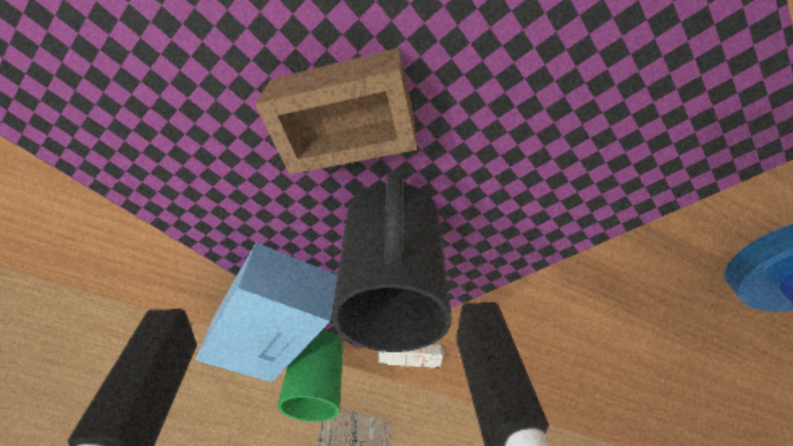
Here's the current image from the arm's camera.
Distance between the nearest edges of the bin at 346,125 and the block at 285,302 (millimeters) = 107
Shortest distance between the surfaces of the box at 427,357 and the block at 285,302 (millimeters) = 89
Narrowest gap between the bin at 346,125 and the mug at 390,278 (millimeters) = 11
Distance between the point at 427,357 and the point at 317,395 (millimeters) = 123
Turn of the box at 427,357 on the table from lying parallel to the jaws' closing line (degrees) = 0
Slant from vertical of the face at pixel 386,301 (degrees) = 0
